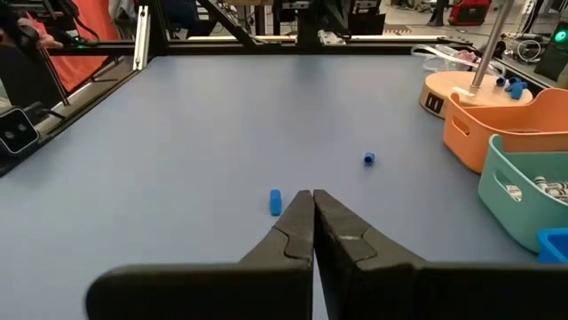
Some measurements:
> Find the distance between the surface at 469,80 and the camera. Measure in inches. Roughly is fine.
It's roughly 17 inches from the lens.
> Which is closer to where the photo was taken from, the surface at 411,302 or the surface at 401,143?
The nearer one is the surface at 411,302.
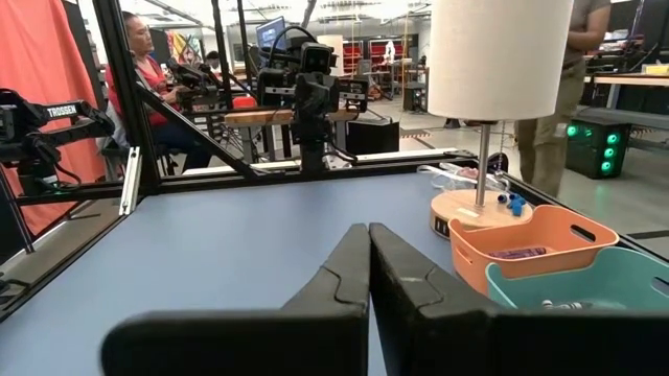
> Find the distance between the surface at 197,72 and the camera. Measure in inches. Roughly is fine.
It's roughly 87 inches from the lens.
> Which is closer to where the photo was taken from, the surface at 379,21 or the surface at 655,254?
The nearer one is the surface at 655,254.
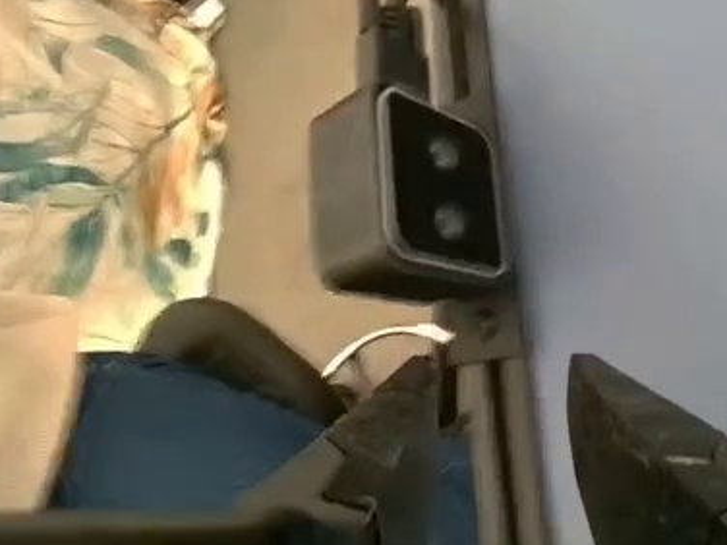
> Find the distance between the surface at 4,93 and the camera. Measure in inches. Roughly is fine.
It's roughly 57 inches from the lens.
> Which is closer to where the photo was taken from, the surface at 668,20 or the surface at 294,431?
The nearer one is the surface at 668,20.
